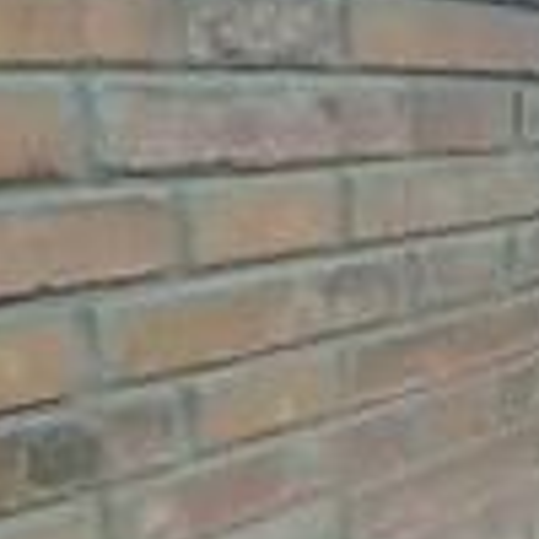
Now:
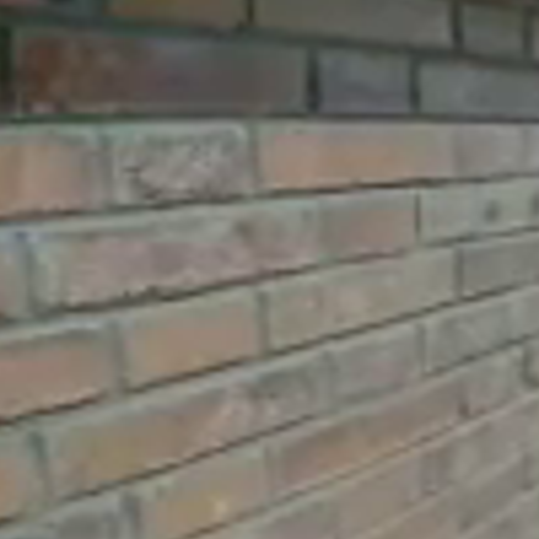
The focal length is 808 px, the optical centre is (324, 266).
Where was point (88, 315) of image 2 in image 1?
[152, 181]
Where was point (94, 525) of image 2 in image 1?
[145, 416]
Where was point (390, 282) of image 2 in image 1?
[483, 182]
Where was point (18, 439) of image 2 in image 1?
[67, 312]
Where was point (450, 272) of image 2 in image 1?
out of view
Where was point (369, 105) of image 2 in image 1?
out of view
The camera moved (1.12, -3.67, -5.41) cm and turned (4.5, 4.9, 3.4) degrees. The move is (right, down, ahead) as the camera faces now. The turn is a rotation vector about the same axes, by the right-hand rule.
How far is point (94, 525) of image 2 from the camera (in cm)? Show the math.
In image 1: (145, 416)
Lens distortion: too large to triangulate
Depth: about 49.9 cm
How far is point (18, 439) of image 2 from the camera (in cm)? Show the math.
In image 1: (67, 312)
Lens distortion: too large to triangulate
Depth: about 45.8 cm
